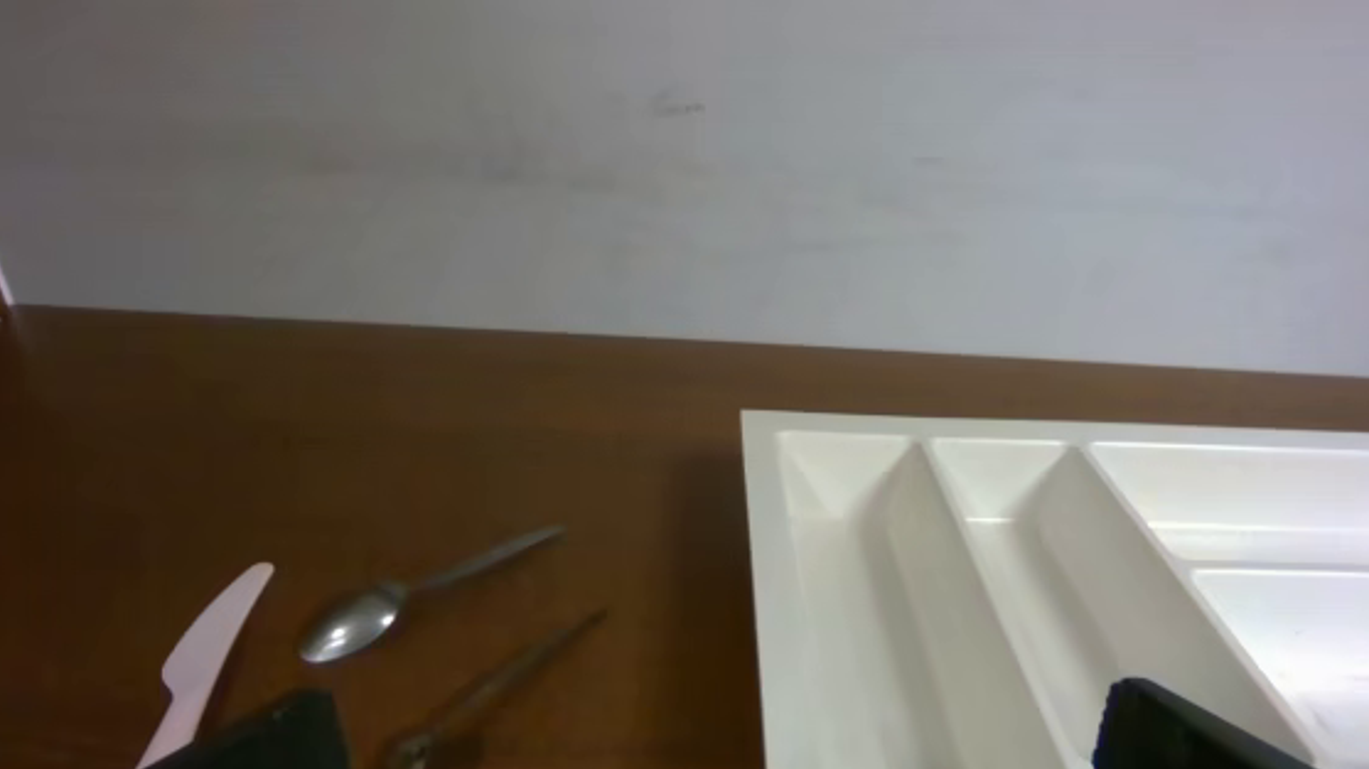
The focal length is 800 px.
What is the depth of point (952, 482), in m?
0.424
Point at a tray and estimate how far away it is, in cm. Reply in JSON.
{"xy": [1306, 610], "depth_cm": 36.0}
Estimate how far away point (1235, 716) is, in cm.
27.9
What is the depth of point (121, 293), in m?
0.603
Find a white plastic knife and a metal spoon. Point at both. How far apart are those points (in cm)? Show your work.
White plastic knife: pixel (192, 667), depth ≈ 31.4 cm
Metal spoon: pixel (362, 615), depth ≈ 32.7 cm
Gap in the image plane ≈ 6.5 cm
Depth gap = 32.7 - 31.4 = 1.3 cm
Distance = √(gap in the image plane² + depth gap²) = √(6.5² + 1.3²) = 6.6 cm
